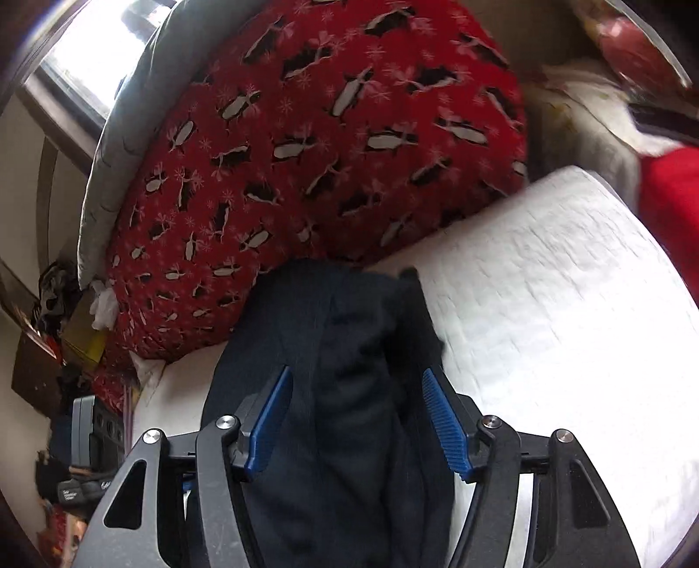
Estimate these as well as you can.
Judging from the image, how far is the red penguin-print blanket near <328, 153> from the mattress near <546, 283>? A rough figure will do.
213 mm
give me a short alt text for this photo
robot gripper above a dark garment on a bed with red penguin-patterned bedding.
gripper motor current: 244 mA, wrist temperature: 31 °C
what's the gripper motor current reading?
244 mA
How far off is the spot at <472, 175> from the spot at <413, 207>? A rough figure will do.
72 mm
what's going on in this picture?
a gripper with blue-padded fingers is over a dark piece of clothing on a white bed, with a red penguin-print fabric bunched up behind it.
